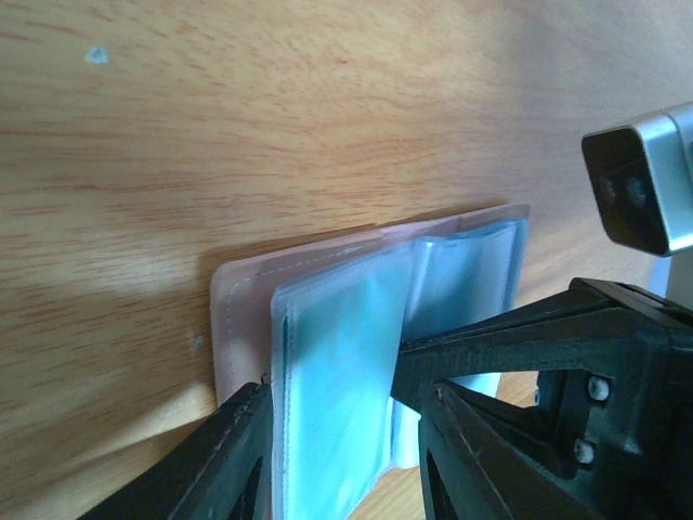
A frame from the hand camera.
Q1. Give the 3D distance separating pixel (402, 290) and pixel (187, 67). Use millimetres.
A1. 87 mm

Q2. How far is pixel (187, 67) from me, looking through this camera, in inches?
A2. 3.2 in

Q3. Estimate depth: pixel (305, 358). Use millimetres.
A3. 106 mm

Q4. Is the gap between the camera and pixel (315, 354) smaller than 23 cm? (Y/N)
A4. Y

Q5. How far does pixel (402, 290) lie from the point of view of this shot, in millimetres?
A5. 136 mm

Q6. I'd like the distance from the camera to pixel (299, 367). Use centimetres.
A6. 10.5 cm

